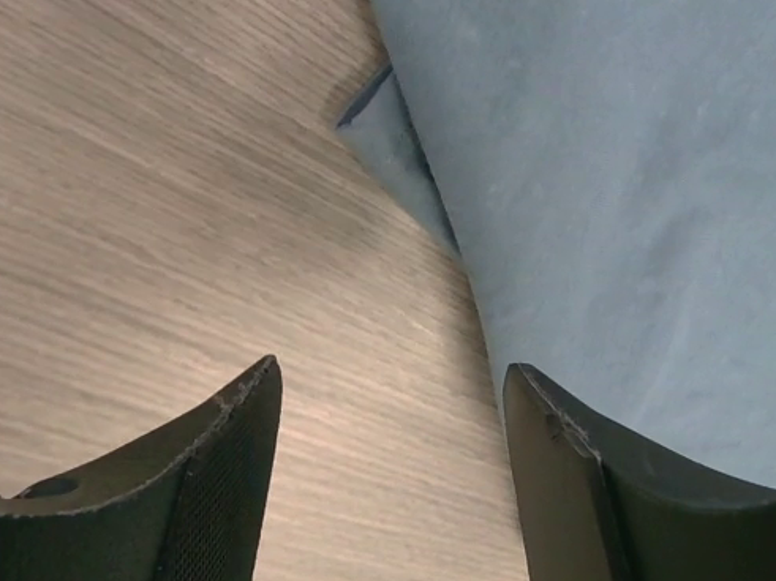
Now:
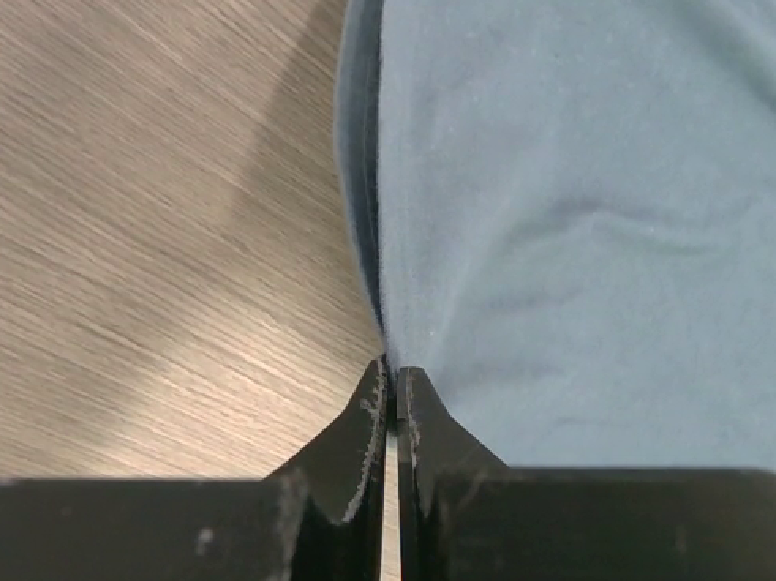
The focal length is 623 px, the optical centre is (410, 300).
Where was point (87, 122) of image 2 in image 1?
out of view
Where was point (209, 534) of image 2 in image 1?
on the gripper
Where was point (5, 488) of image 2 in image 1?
on the gripper
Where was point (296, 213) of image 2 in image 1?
[228, 190]
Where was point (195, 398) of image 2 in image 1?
hidden
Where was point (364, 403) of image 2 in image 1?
on the gripper
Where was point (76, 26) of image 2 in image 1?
out of view
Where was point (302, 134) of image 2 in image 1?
[226, 49]
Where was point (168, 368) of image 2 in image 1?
[46, 442]
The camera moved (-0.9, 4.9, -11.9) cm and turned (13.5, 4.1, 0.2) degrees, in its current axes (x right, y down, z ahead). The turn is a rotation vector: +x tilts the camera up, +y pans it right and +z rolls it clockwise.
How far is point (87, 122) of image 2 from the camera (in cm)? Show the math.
Match in image 1: out of view, so can't triangulate
Depth by eye ≈ 24.6 cm
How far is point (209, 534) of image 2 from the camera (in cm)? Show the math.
Match in image 1: it moves with the camera, so can't triangulate
Depth by eye ≈ 3.2 cm
